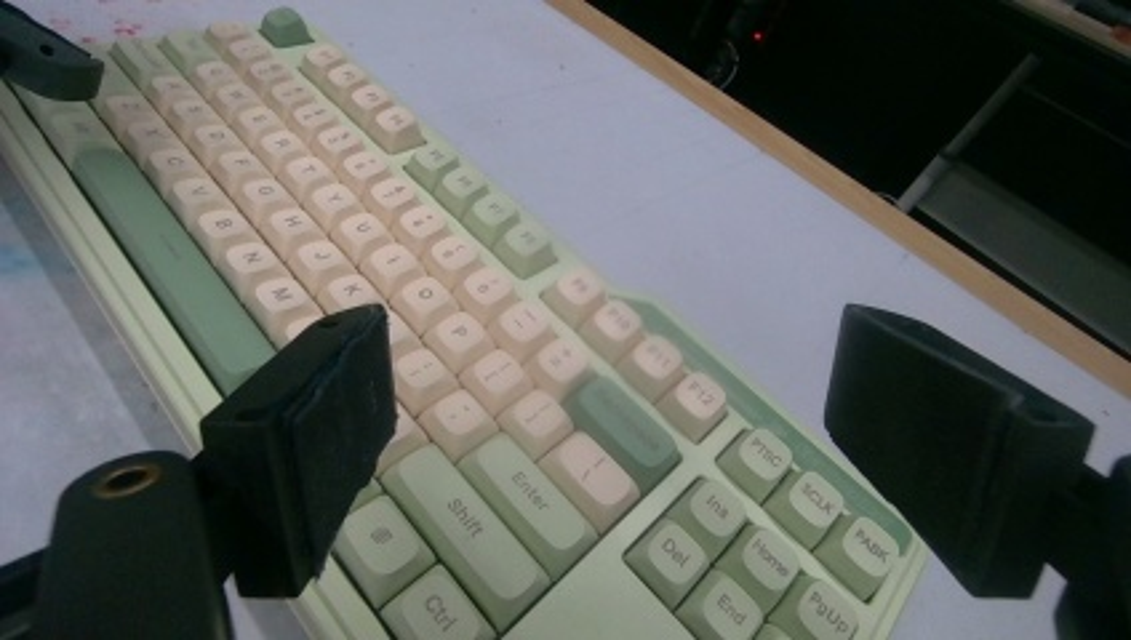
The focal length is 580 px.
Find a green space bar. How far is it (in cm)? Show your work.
Location: (230, 345)
Endpoints: (144, 280), (193, 244)
Apparent span = sqrt((193 - 144)^2 + (280 - 244)^2) = 61 px
Real span ≈ 1.8 cm
Distance = focal length * real span / apparent span = 580 * 1.8 / 61 = 17.1 cm
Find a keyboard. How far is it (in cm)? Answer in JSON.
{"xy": [601, 500], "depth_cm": 16.1}
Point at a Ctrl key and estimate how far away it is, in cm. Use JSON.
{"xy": [430, 612], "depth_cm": 13.3}
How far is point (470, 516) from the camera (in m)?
0.150
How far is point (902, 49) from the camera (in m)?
1.469
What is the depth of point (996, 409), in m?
0.069
